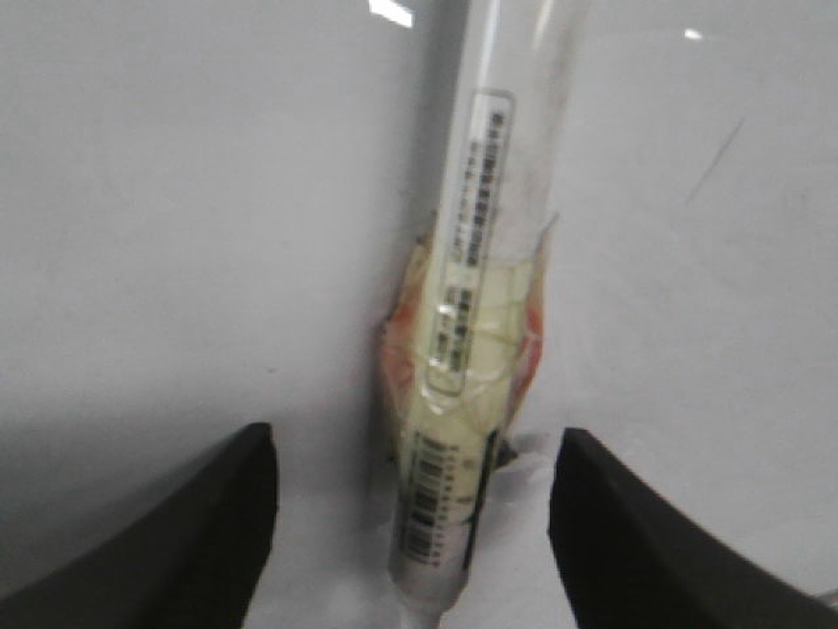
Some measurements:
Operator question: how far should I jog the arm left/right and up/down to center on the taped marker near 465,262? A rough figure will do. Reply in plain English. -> Go 1 cm right and 4 cm up.
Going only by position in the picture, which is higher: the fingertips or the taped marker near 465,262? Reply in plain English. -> The taped marker near 465,262 is higher in the picture.
